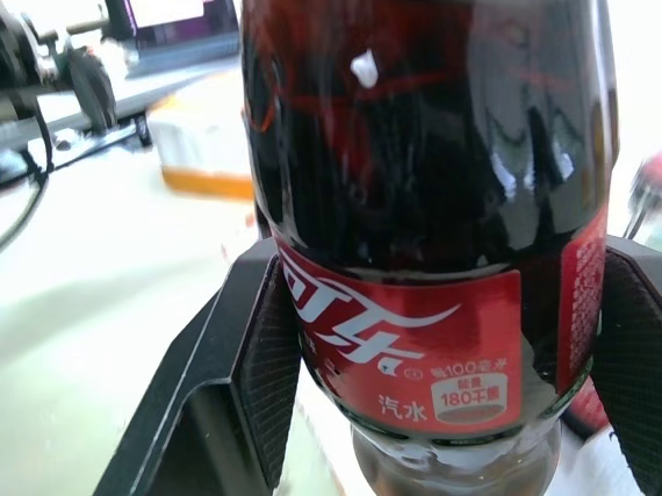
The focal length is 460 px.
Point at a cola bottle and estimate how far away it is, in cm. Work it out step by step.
Pixel: (430, 295)
Edges: (265, 216), (605, 216)
Size in the image = 605 - 265 = 340 px
Actual size ≈ 4.5 cm
Depth = focal length × actual size / size in the image = 460 × 4.5 / 340 = 6.1 cm
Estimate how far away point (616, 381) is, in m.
0.070
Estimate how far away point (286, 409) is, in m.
0.073
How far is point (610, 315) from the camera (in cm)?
7.2
